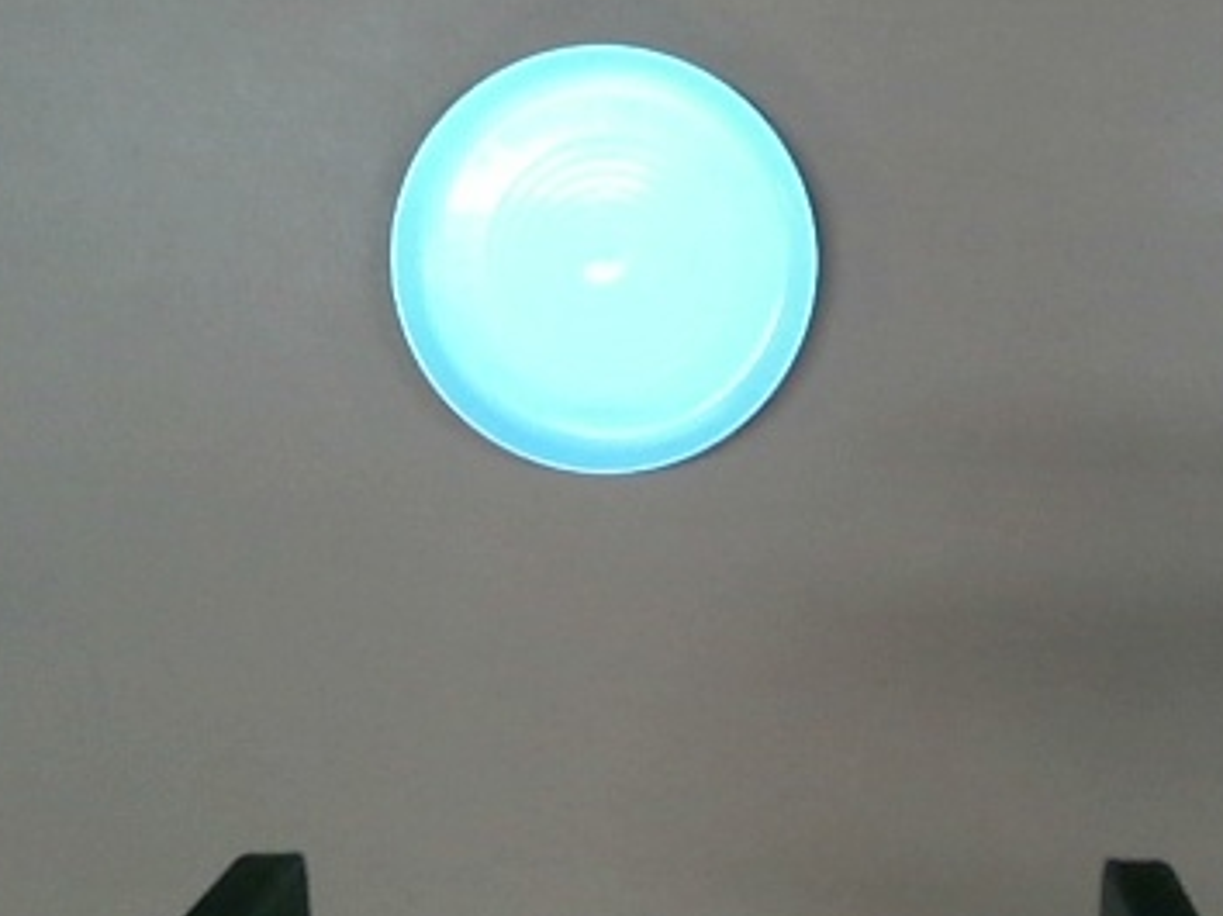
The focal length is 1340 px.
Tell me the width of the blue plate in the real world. 186 millimetres
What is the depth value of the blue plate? 595 millimetres
